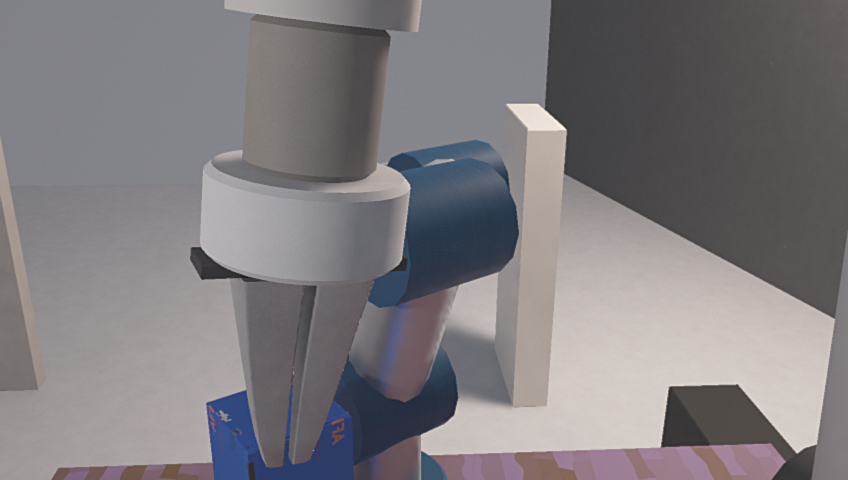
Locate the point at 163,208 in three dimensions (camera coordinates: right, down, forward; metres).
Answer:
(-1.526, -0.184, 4.485)

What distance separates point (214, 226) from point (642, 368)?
267.4cm

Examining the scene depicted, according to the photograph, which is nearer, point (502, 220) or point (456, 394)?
point (502, 220)

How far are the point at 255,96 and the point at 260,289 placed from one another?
0.241ft

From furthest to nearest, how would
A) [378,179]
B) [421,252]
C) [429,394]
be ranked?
[429,394] > [421,252] > [378,179]

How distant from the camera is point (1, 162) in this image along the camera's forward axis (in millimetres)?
2376

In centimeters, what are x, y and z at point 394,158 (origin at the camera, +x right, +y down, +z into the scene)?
(-3.2, -8.8, 82.9)

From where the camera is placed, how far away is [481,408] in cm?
251.8

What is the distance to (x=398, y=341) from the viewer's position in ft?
2.025

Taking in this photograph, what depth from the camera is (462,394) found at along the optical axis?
259.8 centimetres

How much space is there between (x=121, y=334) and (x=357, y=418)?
8.592 feet

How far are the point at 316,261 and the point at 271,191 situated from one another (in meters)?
0.030

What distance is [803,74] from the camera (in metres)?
3.180

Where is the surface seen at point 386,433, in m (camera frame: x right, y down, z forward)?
(-0.032, 0.166, 0.658)

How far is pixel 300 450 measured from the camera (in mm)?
340

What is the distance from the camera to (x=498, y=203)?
58.0 centimetres

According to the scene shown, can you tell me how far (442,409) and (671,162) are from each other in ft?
12.088

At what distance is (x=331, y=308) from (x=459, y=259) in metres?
0.255

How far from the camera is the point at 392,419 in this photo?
658 millimetres

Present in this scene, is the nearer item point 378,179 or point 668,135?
point 378,179

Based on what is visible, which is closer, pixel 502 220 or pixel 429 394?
pixel 502 220

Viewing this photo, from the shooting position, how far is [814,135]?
315.8 cm

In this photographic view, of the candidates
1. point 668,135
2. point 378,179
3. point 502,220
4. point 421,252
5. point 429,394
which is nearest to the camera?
point 378,179
